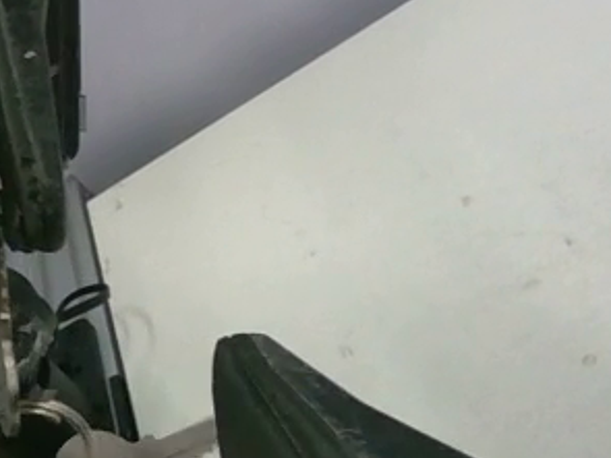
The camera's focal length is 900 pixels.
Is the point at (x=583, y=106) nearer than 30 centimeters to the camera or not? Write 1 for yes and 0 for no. 0
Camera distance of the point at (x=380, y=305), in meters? 0.557 meters.
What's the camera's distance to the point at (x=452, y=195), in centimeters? 59.2 centimeters.
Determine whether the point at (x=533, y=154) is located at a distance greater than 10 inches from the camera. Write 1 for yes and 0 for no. 1
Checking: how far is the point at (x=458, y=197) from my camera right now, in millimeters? 588 millimeters.
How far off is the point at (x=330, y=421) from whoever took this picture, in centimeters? 10.4 centimeters.
